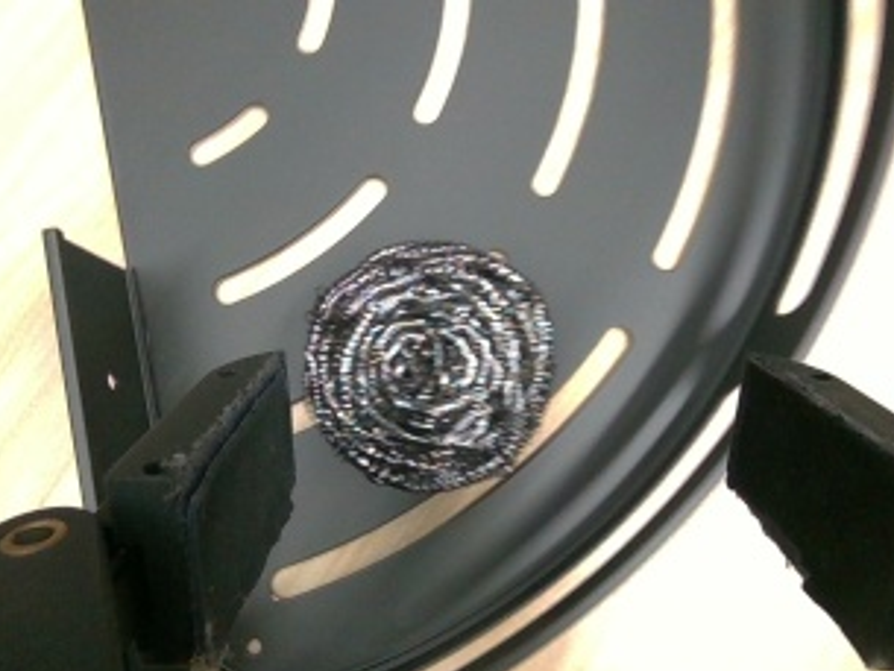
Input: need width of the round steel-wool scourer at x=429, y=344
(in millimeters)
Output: The width across the round steel-wool scourer at x=429, y=344 works out to 55 mm.
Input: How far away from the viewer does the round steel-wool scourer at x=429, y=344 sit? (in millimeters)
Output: In this image, the depth of the round steel-wool scourer at x=429, y=344 is roughly 136 mm.
